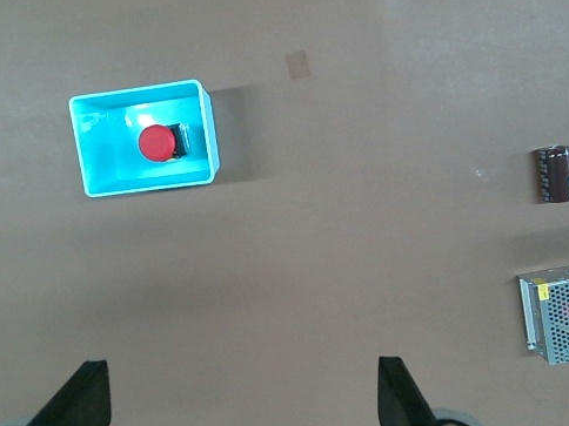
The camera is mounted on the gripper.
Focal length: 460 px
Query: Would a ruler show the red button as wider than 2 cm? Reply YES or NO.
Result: YES
